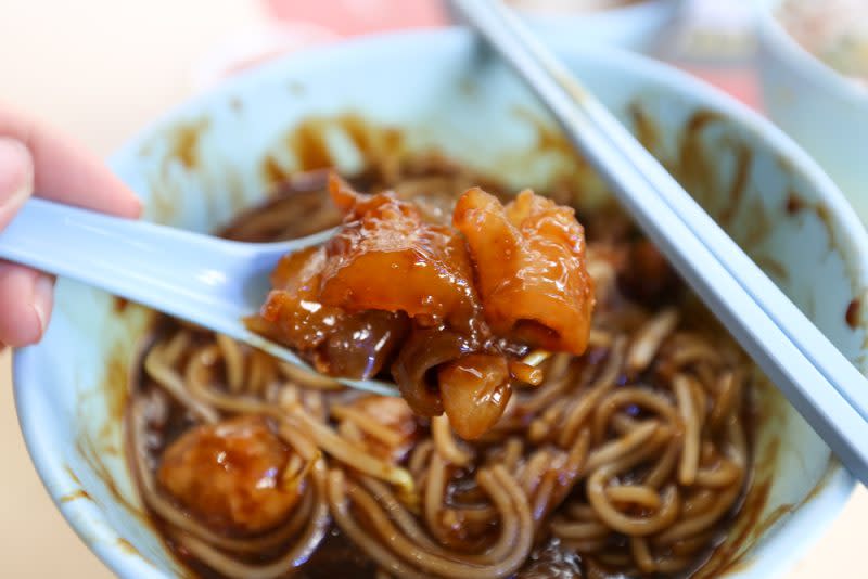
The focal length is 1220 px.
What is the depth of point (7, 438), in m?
0.28
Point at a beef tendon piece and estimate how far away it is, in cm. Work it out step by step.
Position in the image: (528, 268)
Edges: (476, 188), (576, 352)
Size in pixels = sqrt((576 - 476)**2 + (352 - 188)**2) = 192 px
Physical size ~ 3.6 cm
Depth = focal length * physical size / size in pixels = 1220 * 3.6 / 192 = 22.9 cm
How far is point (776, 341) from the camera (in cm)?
21.3
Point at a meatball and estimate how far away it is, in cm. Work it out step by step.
Position in the image: (231, 475)
Edges: (162, 458), (301, 493)
Size in pixels = sqrt((301 - 162)**2 + (493 - 458)**2) = 143 px
Physical size ~ 3.0 cm
Depth = focal length * physical size / size in pixels = 1220 * 3.0 / 143 = 25.6 cm
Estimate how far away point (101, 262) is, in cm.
24.7
